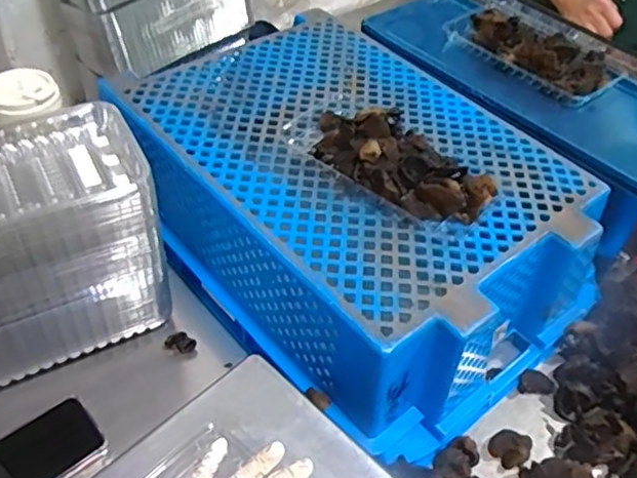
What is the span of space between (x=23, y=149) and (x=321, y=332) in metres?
0.336

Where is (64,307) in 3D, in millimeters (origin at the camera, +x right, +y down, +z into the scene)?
(-250, 67, 611)

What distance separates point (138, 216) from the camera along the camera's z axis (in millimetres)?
592

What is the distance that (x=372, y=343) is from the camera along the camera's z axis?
21.14 inches

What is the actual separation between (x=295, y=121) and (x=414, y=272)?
0.853ft

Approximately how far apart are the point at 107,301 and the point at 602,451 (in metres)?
0.533

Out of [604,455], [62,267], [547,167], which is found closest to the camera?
[62,267]

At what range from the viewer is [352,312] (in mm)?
556

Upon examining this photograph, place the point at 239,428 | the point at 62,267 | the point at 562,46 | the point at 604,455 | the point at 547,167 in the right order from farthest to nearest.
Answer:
the point at 562,46, the point at 547,167, the point at 604,455, the point at 62,267, the point at 239,428

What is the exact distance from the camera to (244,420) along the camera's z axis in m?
0.534

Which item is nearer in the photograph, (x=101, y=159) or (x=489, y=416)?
(x=101, y=159)

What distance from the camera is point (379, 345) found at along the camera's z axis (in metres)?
0.533

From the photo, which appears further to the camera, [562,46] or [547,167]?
[562,46]

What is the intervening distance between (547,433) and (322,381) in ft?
0.835

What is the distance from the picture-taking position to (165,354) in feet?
2.334

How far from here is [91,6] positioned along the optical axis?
2.680ft

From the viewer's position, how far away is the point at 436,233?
0.624 m

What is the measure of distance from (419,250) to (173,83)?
39.0cm

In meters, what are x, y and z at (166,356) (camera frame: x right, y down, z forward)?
(-0.174, 0.135, 0.711)

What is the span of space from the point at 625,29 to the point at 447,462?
0.874 meters

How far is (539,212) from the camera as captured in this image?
661 millimetres

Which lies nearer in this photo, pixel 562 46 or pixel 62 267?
pixel 62 267

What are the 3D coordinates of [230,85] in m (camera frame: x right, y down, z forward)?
(-0.110, -0.191, 0.777)
